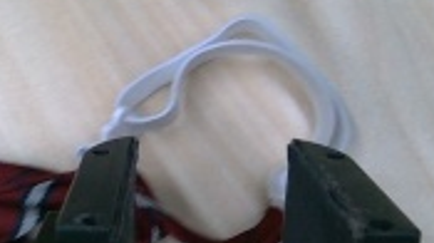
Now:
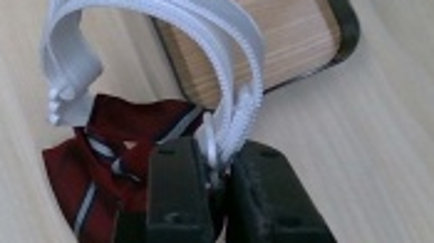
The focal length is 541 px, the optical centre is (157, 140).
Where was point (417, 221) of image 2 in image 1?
out of view
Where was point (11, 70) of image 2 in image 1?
out of view
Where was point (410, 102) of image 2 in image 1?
out of view
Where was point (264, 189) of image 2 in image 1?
on the gripper
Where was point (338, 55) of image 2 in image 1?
out of view
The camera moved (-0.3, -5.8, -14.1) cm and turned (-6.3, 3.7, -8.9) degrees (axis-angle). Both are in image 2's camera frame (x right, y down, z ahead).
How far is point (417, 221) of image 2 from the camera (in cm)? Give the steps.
Match in image 1: out of view, so can't triangulate
Depth by eye ≈ 30.7 cm
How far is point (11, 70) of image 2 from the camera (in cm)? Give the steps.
Match in image 1: out of view, so can't triangulate
Depth by eye ≈ 30.1 cm
